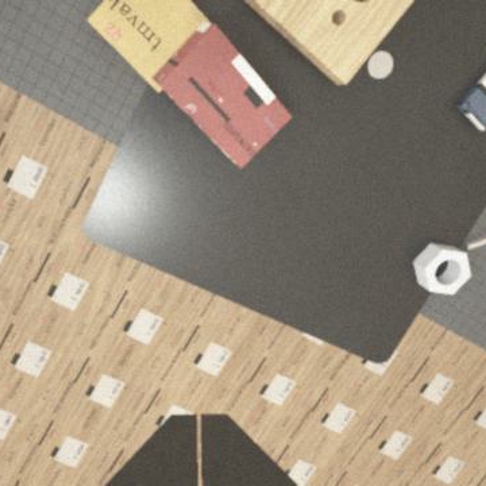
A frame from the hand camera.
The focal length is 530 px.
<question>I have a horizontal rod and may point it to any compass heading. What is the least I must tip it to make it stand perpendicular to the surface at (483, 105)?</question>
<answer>90°.</answer>
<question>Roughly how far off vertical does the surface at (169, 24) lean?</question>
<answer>90°.</answer>
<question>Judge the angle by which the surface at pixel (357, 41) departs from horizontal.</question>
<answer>0°.</answer>
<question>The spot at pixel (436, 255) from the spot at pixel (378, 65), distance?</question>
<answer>17 centimetres.</answer>
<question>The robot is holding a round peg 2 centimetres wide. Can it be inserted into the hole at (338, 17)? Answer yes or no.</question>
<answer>No.</answer>
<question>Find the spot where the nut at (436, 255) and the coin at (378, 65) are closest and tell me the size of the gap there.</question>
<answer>15 centimetres.</answer>
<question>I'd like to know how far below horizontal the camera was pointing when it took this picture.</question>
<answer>70°.</answer>
